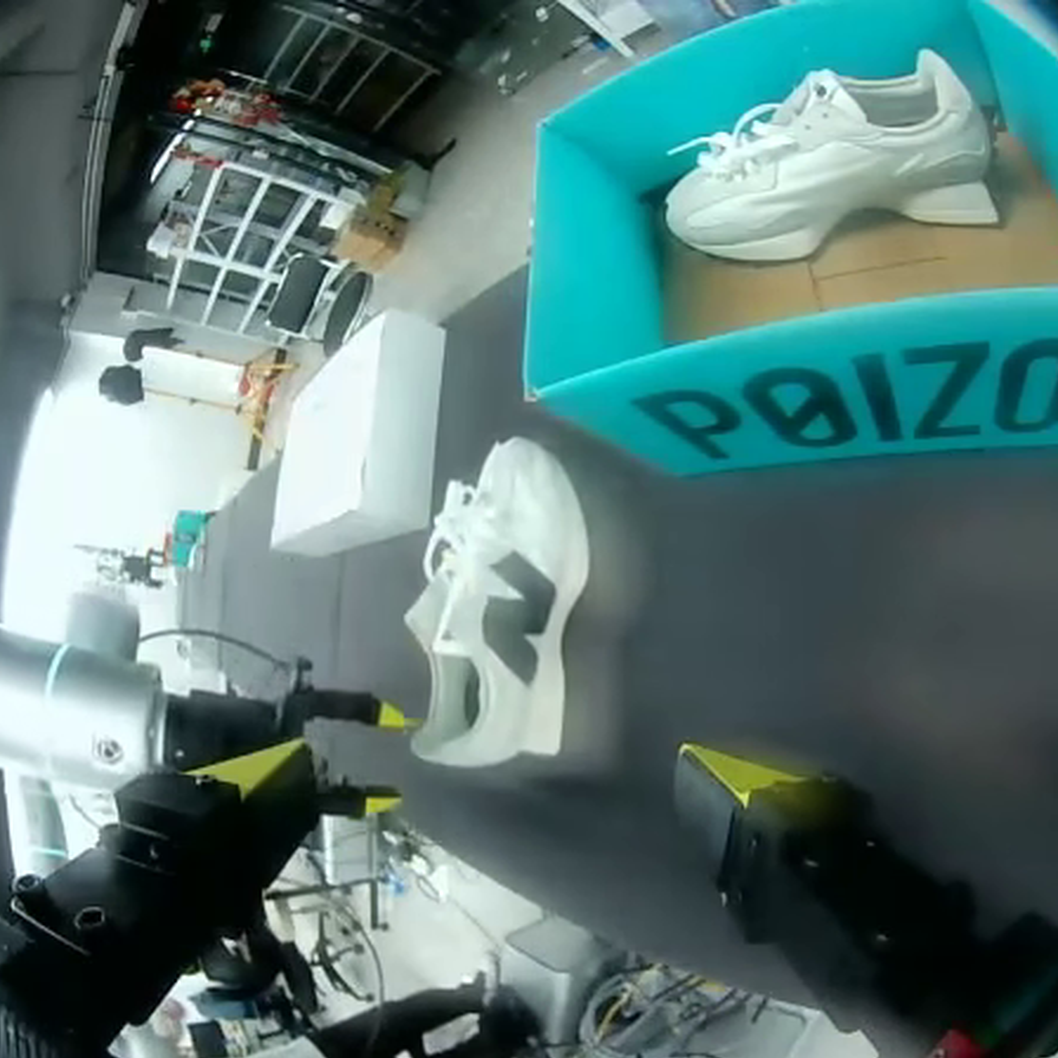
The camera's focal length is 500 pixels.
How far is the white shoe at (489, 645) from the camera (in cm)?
42.1
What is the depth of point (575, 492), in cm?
43.5
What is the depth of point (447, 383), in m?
0.621
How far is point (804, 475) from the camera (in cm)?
28.1
